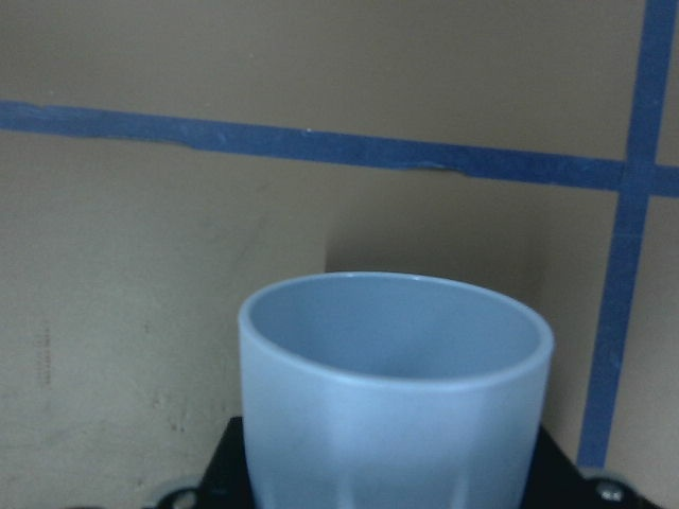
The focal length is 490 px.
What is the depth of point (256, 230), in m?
0.165
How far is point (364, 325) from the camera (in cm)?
16.1
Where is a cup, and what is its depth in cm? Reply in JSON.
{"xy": [395, 386], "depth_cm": 10.0}
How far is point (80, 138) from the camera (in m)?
0.163
